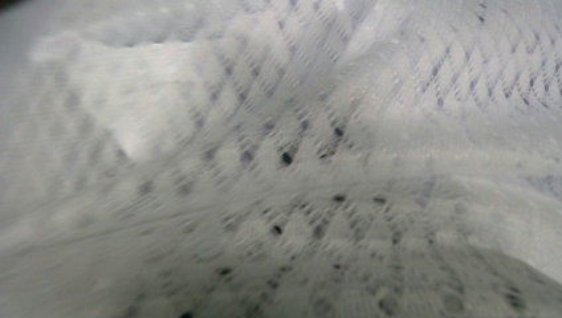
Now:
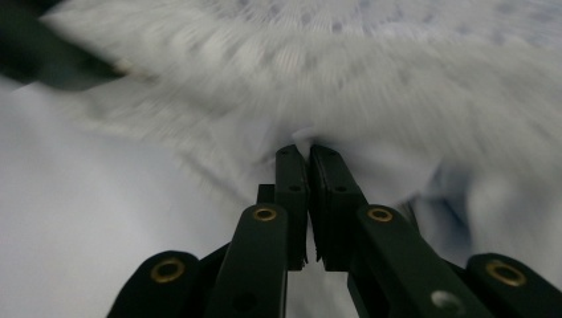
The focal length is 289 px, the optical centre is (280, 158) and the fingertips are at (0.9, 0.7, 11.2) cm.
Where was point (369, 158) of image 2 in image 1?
[244, 270]
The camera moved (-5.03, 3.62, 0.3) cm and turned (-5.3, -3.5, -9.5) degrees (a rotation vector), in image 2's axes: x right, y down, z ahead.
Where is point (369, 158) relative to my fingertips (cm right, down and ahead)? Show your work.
Same point in image 1: (244, 270)
Lens distortion: small
Without the rotation = (244, 270) rotated by (5.3, 3.5, 9.5) degrees = (247, 234)
Parallax in x = 247 - 369 = -122 px
Pixels from centre = 247 - 280 = -33 px
Depth = (focal length * move right - pixels from centre * move ahead) / parallax = (289 * (-5.03) - (-33) * 0.3) / (-122) = (-1453.67 - (-9.9)) / (-122) = -1443.77 / (-122) = 11.8 cm
Right of the camera = (x - centre x) * depth / focal length = (369 - 280) * 11.8 / 289 = 3.6 cm
Down from the camera = (y - centre y) * depth / focal length = (158 - 158) * 11.8 / 289 = 0.0 cm
Offset = (right, down, depth) - fingertips = (3.6, 0.0, 11.8) - (0.9, 0.7, 11.2) = (2.7, -0.7, 0.6) cm
Would closing now pinch that exact spot? maybe
